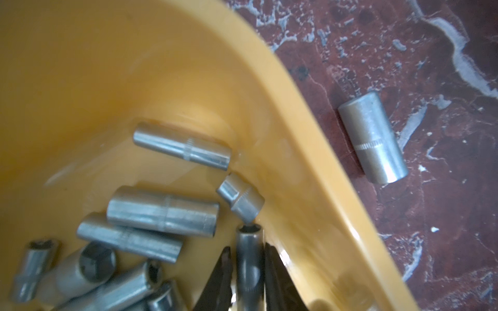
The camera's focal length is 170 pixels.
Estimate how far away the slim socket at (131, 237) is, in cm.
7.6
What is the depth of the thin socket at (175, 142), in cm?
7.9
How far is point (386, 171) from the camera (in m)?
0.094
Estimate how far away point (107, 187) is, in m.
0.090
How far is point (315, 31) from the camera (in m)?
0.105
